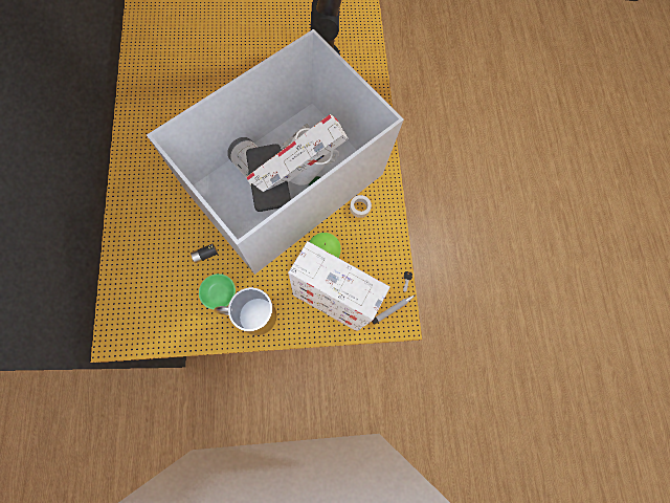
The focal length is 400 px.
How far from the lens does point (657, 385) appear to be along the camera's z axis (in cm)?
162.3

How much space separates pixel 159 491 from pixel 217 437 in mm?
527

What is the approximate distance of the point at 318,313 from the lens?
84.2 centimetres

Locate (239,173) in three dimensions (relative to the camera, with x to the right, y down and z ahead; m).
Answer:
(-0.222, -0.181, 0.917)

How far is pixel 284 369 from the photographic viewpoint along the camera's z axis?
154.8 centimetres

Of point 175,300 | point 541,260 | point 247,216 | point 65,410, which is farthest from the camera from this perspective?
point 541,260

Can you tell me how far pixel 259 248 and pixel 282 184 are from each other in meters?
0.136

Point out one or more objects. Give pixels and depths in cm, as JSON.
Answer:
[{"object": "bowl", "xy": [217, 290], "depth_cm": 83.8}, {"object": "box", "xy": [336, 287], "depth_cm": 63.7}, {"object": "battery", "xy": [203, 253], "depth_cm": 83.7}, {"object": "mug", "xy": [250, 311], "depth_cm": 83.1}]

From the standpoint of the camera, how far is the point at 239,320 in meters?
0.810

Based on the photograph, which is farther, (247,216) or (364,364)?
(364,364)

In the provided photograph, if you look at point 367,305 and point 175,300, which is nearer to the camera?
point 367,305

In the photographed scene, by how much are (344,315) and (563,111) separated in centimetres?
185.5

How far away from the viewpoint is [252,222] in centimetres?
88.6

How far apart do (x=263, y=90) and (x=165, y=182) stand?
309 millimetres

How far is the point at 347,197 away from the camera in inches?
34.81

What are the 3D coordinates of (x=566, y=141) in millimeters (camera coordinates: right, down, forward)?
(1126, -531, 1920)

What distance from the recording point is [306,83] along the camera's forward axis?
0.895m

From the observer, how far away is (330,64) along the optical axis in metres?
0.799
